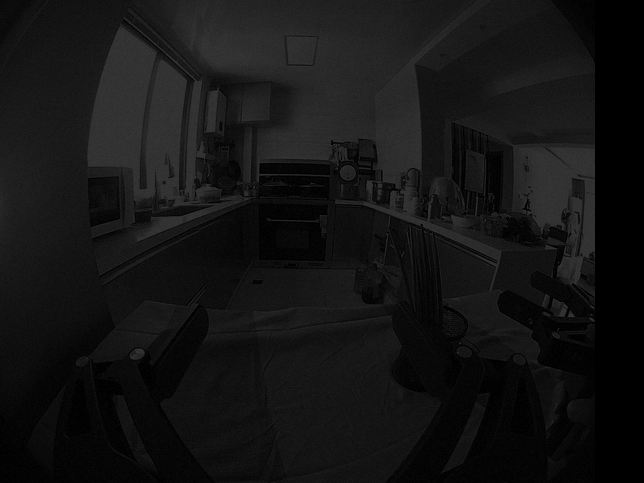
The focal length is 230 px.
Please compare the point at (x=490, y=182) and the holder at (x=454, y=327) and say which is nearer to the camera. The holder at (x=454, y=327)
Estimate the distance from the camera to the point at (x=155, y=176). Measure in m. Around 1.38 m
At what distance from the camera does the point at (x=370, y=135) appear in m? Around 2.78 m
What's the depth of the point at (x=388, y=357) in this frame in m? Around 0.31 m
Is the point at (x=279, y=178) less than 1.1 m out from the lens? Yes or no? No
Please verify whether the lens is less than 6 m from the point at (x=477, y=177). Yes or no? Yes
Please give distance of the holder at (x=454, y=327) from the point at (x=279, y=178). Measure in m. Around 2.67 m
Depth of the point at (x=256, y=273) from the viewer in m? Around 2.42 m
